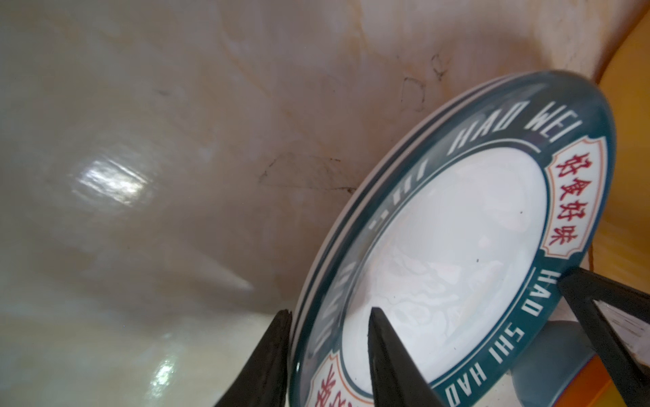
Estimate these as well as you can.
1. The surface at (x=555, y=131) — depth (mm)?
Somewhere near 101 millimeters.
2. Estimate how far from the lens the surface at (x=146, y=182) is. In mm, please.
Somewhere near 67 millimeters.
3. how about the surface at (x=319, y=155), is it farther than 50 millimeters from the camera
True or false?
true
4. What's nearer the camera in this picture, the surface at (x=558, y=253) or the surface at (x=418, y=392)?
the surface at (x=418, y=392)
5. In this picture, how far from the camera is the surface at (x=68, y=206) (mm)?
It's roughly 61 millimeters from the lens.
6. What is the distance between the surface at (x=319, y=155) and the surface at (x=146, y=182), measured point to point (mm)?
About 55 millimeters apart.
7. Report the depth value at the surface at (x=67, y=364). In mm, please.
The depth is 75 millimeters.
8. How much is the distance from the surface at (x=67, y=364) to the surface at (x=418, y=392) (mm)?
I get 110 millimeters.
